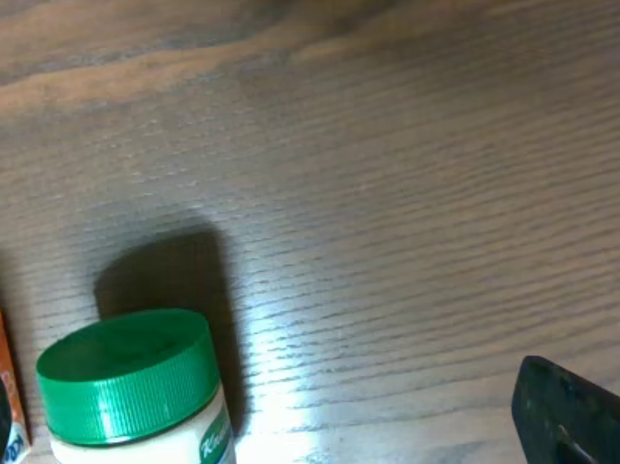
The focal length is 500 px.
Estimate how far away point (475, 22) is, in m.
0.192
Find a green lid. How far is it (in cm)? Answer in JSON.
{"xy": [129, 376], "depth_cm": 16.2}
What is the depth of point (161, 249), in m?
0.218
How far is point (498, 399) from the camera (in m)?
0.219
